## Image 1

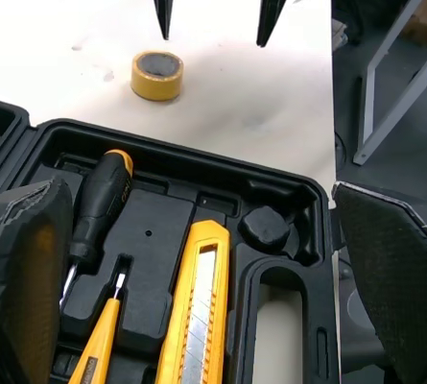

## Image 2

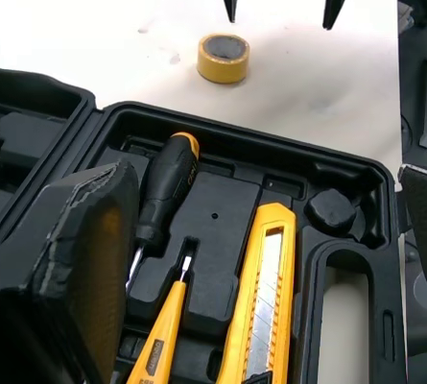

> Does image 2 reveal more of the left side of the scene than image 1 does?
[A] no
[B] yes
B
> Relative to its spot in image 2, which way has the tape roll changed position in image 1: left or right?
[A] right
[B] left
B
